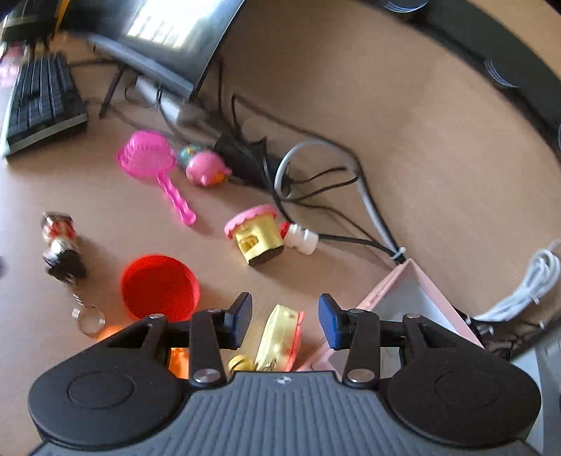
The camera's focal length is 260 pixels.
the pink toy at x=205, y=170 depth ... 29 centimetres.
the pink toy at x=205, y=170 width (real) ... 5 centimetres.
